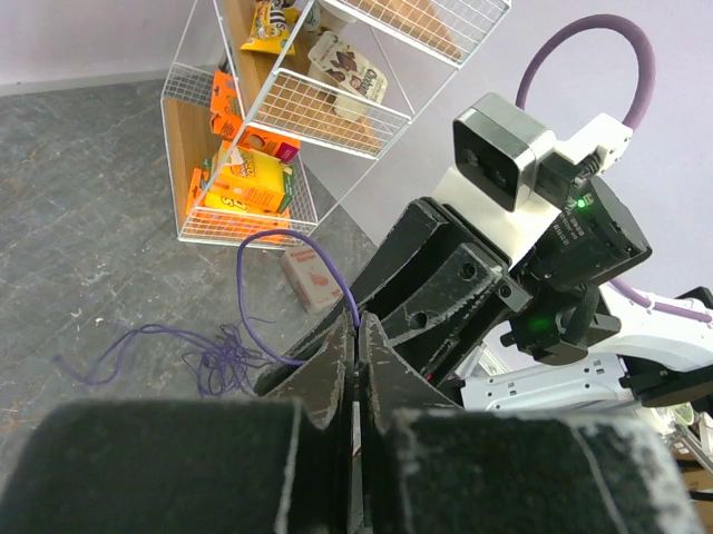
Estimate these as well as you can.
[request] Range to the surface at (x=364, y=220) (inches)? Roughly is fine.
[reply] 36 in
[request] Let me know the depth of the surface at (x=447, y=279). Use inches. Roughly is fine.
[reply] 8 in
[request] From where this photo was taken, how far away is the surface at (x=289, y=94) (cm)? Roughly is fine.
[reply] 52 cm
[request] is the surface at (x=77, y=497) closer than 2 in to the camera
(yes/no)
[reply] yes
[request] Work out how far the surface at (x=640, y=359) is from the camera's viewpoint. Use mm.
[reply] 472 mm
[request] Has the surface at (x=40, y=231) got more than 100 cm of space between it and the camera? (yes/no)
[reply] no
